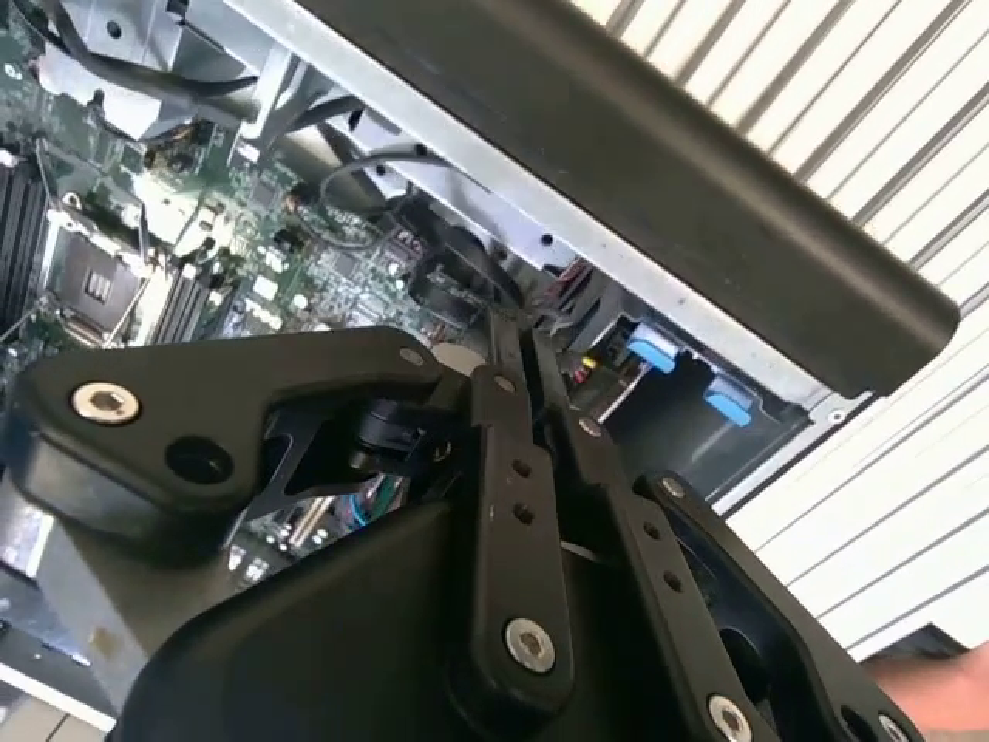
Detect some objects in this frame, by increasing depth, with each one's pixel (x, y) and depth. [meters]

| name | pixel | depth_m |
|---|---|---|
| blue plastic latch | [648, 343] | 0.193 |
| blue plastic latch | [723, 396] | 0.197 |
| black cable | [170, 87] | 0.211 |
| black cable | [319, 113] | 0.221 |
| black cable | [376, 159] | 0.241 |
| black cable | [343, 149] | 0.335 |
| black cable | [458, 241] | 0.336 |
| black cable | [173, 135] | 0.338 |
| black cable | [334, 241] | 0.352 |
| black cable | [456, 311] | 0.358 |
| green motherboard | [278, 260] | 0.364 |

